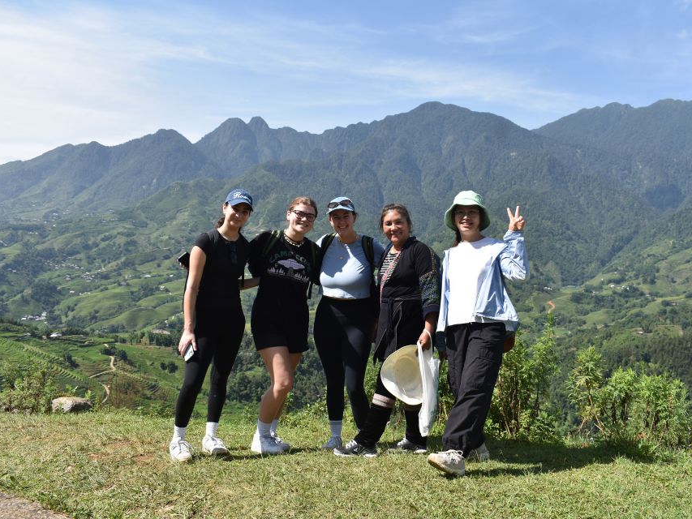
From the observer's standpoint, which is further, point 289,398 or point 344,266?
point 289,398

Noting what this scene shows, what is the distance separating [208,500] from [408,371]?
218 centimetres

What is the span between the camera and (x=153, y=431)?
649cm

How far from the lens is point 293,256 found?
541cm

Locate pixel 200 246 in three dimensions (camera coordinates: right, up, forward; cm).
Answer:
(-140, 13, 503)

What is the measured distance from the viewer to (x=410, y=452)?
5.38m

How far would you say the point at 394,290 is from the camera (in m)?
5.18

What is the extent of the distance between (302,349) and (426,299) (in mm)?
1457

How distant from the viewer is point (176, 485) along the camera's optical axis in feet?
14.0

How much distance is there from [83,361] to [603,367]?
267 feet

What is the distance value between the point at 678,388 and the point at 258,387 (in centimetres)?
7410

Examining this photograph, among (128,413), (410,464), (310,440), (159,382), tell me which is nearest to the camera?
(410,464)

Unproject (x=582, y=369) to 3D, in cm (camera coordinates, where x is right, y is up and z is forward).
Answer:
(302, -141, 647)

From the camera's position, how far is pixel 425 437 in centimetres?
560

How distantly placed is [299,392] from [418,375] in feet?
202

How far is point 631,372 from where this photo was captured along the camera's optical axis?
614 cm

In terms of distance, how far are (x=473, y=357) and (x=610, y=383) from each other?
2637mm

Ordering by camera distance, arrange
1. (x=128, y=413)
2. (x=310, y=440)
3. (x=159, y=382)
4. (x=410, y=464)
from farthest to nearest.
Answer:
1. (x=159, y=382)
2. (x=128, y=413)
3. (x=310, y=440)
4. (x=410, y=464)

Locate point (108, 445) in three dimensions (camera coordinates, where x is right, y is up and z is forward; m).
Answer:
(-2.51, -1.97, 5.50)

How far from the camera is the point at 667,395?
5849mm

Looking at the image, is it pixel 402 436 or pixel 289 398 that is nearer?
pixel 402 436

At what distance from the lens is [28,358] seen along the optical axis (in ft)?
27.7

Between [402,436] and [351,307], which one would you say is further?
[402,436]
